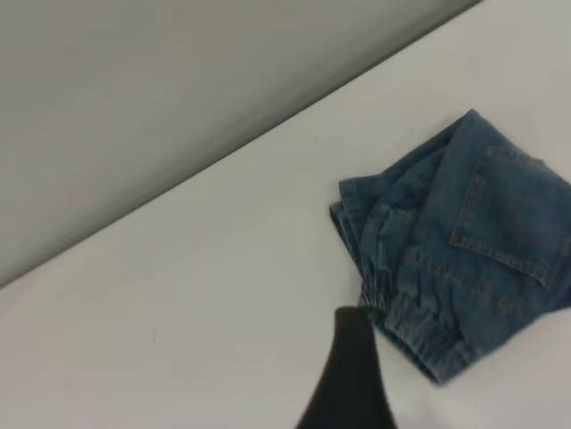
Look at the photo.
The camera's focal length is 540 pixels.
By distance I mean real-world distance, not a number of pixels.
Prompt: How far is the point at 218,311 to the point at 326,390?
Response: 46.1 centimetres

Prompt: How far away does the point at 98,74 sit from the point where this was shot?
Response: 44.8 centimetres

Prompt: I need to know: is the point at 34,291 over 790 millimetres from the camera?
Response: no

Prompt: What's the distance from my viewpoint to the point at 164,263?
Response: 58.5 centimetres

